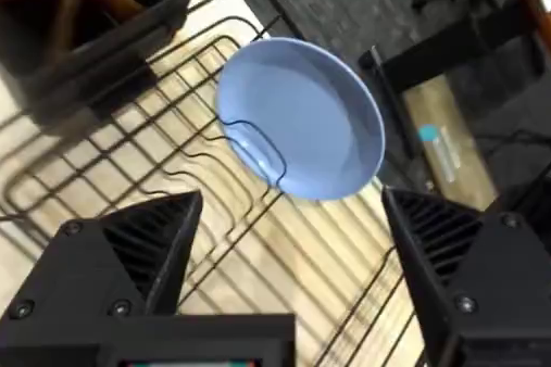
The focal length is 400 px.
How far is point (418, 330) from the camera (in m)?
0.519
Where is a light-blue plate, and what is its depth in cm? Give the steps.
Position in the image: (301, 117)
Endpoints: (235, 52), (366, 184)
Apparent span = sqrt((366 - 235)^2 + (184 - 52)^2) = 186 px
Real span ≈ 17.7 cm
Depth = focal length * real span / apparent span = 400 * 17.7 / 186 = 38.1 cm
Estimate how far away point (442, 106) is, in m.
1.990
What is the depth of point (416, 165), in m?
1.921
